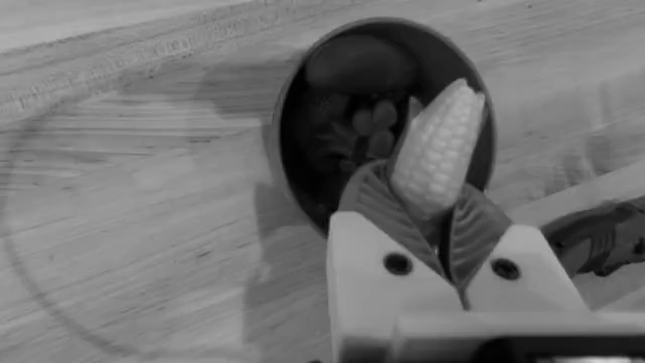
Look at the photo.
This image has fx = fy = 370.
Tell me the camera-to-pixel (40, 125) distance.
26 centimeters

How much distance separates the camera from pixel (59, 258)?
26 centimeters

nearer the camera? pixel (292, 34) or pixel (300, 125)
pixel (300, 125)

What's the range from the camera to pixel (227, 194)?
29 centimeters

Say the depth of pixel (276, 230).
30 centimeters

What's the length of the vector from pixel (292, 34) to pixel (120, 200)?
19 centimeters

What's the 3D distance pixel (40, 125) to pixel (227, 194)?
14 centimeters

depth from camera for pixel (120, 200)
27 centimeters

